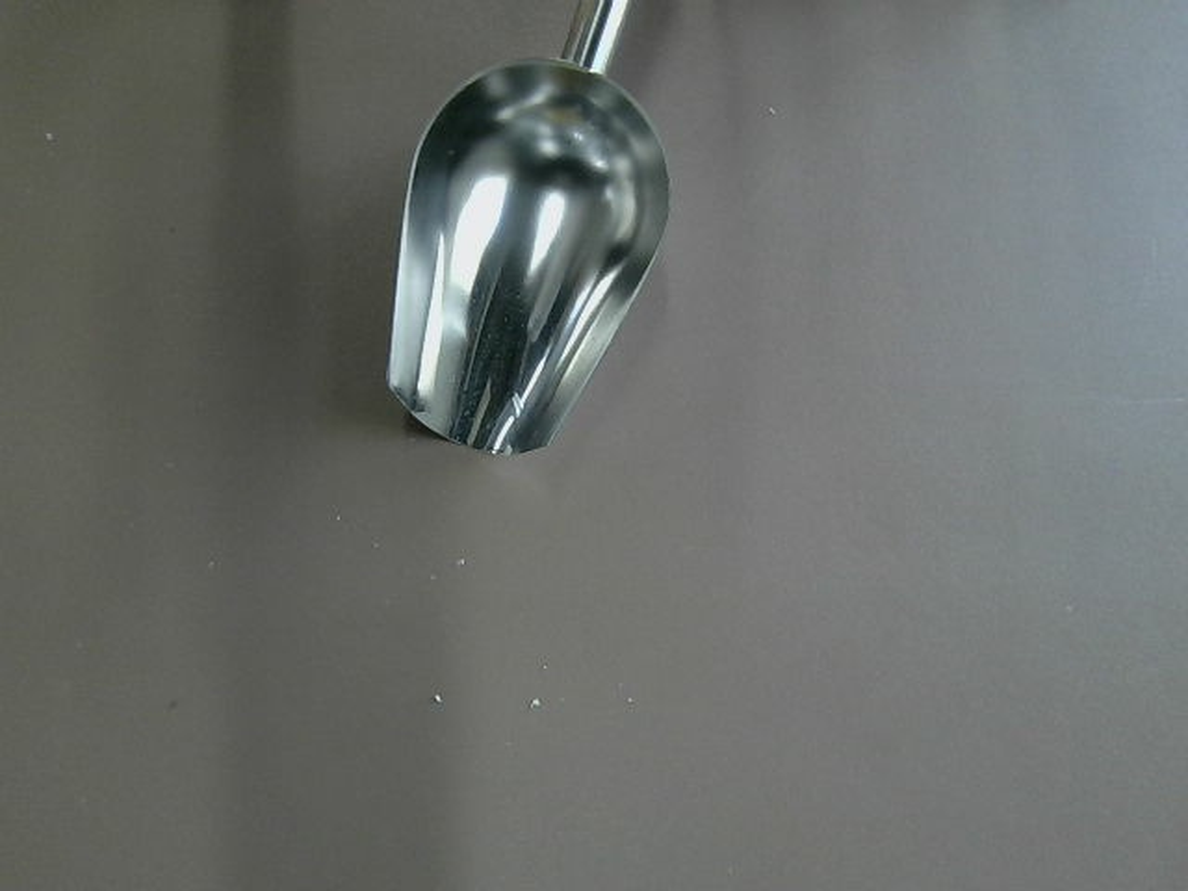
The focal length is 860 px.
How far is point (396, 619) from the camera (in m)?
0.347
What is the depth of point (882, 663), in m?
0.348
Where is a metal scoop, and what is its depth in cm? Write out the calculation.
Position in the image: (520, 281)
Opposite edges: (501, 453), (557, 60)
Apparent size = sqrt((557 - 501)^2 + (453 - 60)^2) = 397 px
True size: about 14.6 cm
Depth = focal length * true size / apparent size = 860 * 14.6 / 397 = 31.6 cm
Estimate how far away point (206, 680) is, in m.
0.345
